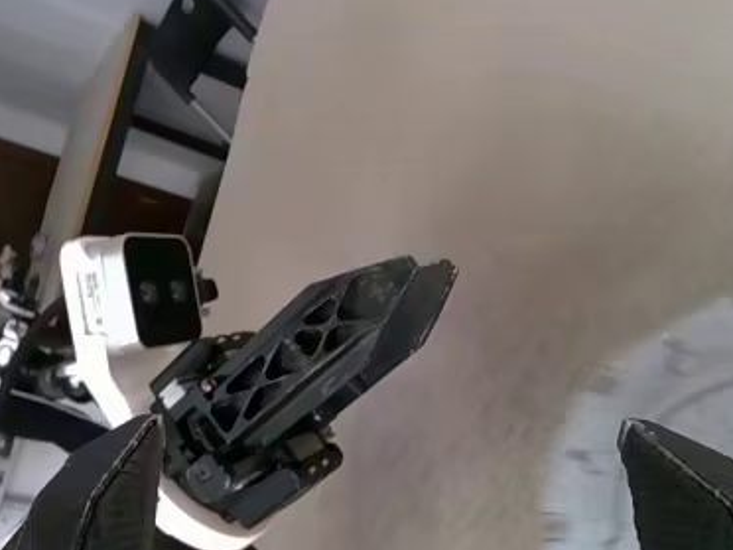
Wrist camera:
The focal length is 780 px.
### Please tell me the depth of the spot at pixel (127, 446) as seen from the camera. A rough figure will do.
9 centimeters

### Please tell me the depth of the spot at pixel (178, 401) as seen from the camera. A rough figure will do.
22 centimeters

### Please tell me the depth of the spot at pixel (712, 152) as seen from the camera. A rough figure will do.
22 centimeters

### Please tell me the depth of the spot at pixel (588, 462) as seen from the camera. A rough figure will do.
20 centimeters

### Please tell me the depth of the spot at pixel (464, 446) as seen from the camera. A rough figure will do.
28 centimeters

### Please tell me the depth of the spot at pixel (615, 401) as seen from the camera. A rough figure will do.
20 centimeters

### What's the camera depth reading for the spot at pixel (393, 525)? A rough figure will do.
31 centimeters

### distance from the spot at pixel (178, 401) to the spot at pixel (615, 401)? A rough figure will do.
12 centimeters

